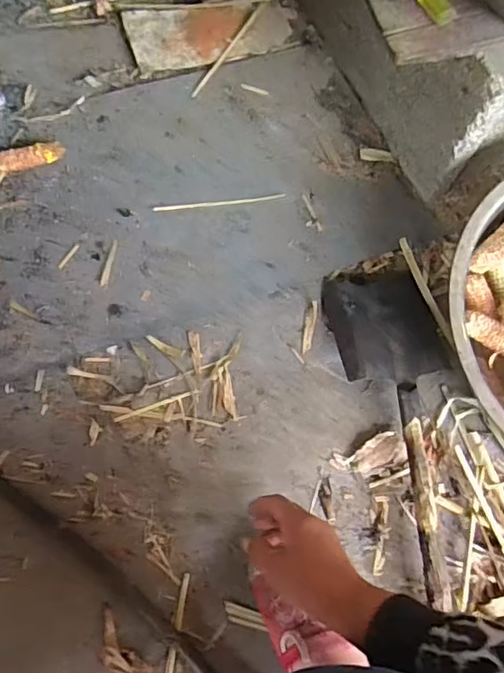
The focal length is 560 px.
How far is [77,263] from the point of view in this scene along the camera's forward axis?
65.0cm

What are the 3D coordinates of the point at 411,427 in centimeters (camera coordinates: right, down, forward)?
(16.8, 9.6, 58.8)

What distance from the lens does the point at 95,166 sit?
0.701 m

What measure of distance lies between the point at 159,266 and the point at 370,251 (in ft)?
0.842

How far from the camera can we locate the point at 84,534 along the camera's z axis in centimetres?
55.7

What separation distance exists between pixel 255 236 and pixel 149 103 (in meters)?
0.244

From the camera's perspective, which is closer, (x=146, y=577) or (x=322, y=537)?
(x=322, y=537)

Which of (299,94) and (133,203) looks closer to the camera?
(133,203)

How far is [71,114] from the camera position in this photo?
736 mm

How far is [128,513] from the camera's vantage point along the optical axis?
0.569 m

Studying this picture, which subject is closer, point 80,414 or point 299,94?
point 80,414

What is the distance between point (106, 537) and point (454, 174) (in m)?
0.566

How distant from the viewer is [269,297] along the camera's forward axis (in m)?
0.661

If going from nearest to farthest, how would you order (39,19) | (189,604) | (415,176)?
(189,604)
(415,176)
(39,19)

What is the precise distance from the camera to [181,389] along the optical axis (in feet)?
2.013

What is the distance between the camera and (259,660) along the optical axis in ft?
1.733

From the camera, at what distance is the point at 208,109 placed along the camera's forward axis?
2.454ft

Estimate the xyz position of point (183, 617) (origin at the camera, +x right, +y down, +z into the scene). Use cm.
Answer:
(-6.8, 28.0, 54.4)

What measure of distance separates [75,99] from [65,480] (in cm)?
49.7

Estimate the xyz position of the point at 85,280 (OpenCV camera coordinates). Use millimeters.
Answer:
(-193, -64, 642)

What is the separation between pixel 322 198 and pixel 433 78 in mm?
178

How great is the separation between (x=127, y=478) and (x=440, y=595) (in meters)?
0.337

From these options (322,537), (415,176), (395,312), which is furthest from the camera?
(415,176)
